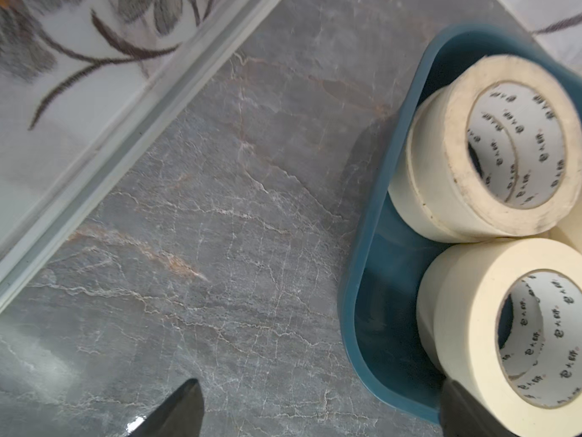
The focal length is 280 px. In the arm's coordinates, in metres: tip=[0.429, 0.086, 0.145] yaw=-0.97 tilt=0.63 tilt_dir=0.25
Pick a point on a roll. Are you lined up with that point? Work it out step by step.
Roll: pixel (541, 381)
Going straight down, the gripper lands at: (278, 323)
Gap right in the picture ≈ 0.182 m
Gap up in the picture ≈ -0.035 m
Picture right, in the arm's axes = (cos(yaw), sin(yaw)) = (cos(-0.97), sin(-0.97)) = (0.565, -0.825)
Picture up, in the arm's axes = (-sin(yaw), cos(yaw)) = (0.825, 0.565)
Move = gap right · picture right + gap up · picture up = 0.182 · (0.565, -0.825) + (-0.035) · (0.825, 0.565) = (0.074, -0.170) m
Goal = tip + move = (0.429, 0.086) + (0.074, -0.170) = (0.503, -0.084) m
Distance to move = √(0.074² + (-0.170)²) = 0.185 m
Lined up (within 0.02 m)? 0.185 ≥ 0.02, so no
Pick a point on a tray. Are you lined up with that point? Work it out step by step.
Tray: pixel (392, 253)
Going straight down, the gripper lands at: (278, 323)
Gap right in the picture ≈ 0.097 m
Gap up in the picture ≈ 0.052 m
Picture right, in the arm's axes = (cos(yaw), sin(yaw)) = (cos(-0.97), sin(-0.97)) = (0.565, -0.825)
Picture up, in the arm's axes = (-sin(yaw), cos(yaw)) = (0.825, 0.565)
Move = gap right · picture right + gap up · picture up = 0.097 · (0.565, -0.825) + 0.052 · (0.825, 0.565) = (0.098, -0.051) m
Goal = tip + move = (0.429, 0.086) + (0.098, -0.051) = (0.527, 0.035) m
Distance to move = √(0.098² + (-0.051)²) = 0.110 m
Lined up (within 0.02 m)? 0.110 ≥ 0.02, so no
